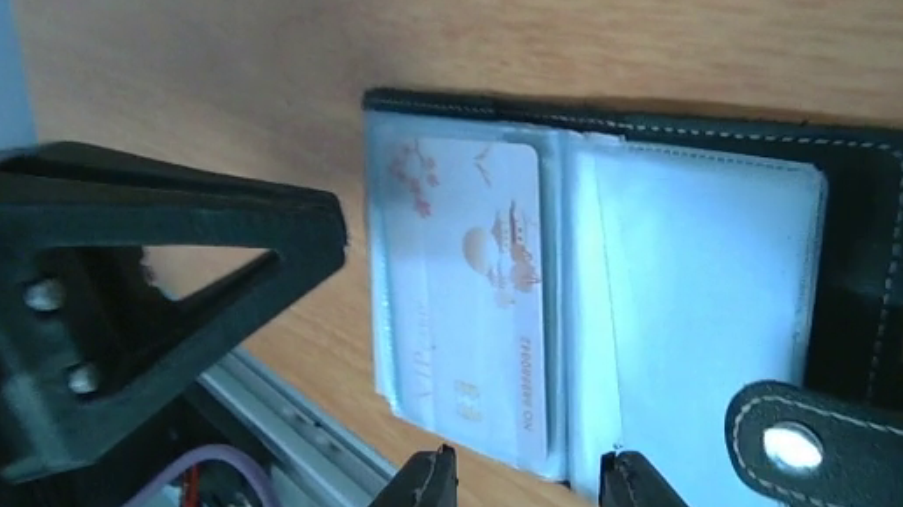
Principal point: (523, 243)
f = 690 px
Work out the vector from the gripper's fingertips to the pale VIP card, giving x, y, z in cm along the camera axes x forward, y left, z up.
(8.0, 1.6, 4.6)
